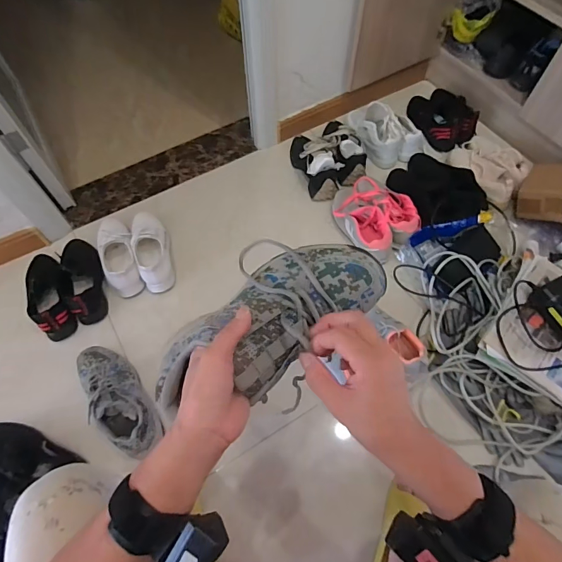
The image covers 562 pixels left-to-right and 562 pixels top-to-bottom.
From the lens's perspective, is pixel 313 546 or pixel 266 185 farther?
pixel 266 185

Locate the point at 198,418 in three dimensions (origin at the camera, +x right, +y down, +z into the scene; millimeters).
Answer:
(-69, 115, 318)

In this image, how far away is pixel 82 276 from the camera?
1.001m

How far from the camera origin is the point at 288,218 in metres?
1.144

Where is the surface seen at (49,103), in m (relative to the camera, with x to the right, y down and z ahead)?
(-0.867, -0.664, 1.426)

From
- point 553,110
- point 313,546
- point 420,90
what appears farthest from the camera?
point 420,90

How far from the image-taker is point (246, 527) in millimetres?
750

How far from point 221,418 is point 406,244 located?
79.4cm

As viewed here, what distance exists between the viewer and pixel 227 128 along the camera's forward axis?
1.291 meters

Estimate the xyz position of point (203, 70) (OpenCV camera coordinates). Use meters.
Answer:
(-0.291, -0.793, 1.433)

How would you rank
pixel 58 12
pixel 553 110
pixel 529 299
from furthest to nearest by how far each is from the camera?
pixel 58 12 → pixel 553 110 → pixel 529 299

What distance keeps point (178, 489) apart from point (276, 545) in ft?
1.848

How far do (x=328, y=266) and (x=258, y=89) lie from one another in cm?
89.1

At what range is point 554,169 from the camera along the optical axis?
1.128 meters

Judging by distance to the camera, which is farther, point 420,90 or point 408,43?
point 420,90

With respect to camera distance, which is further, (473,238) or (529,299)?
(473,238)

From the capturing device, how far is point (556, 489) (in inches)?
14.47

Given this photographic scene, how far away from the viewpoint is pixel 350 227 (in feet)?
3.339

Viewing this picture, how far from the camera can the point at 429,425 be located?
0.789 m

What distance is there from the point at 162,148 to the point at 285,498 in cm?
116.8

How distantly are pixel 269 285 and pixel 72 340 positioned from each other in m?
0.766

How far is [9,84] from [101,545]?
1444 millimetres

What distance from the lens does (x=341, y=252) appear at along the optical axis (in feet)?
1.266
